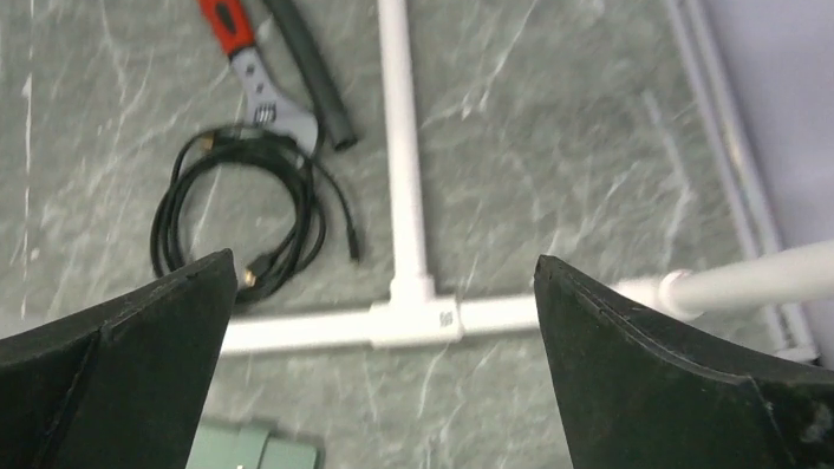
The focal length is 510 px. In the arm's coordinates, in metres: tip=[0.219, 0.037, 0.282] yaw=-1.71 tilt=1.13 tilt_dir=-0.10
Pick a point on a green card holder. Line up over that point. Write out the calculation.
Green card holder: at (240, 455)
Going straight down, the gripper lands at: (428, 307)
Error right in the image: about -0.145 m
Error up in the image: about -0.107 m
Image right, in the arm's axes = (cos(yaw), sin(yaw)) = (cos(-1.71), sin(-1.71)) = (-0.139, -0.990)
Image up, in the arm's axes = (-sin(yaw), cos(yaw)) = (0.990, -0.139)
Move = error right * image right + error up * image up = -0.145 * (-0.139, -0.990) + (-0.107) * (0.990, -0.139) = (-0.086, 0.158) m
Target = tip + move = (0.219, 0.037) + (-0.086, 0.158) = (0.133, 0.195) m
Distance to move = sqrt((-0.086)^2 + 0.158^2) = 0.180 m
Already lined up (within 0.02 m)? 0.180 >= 0.02, so no
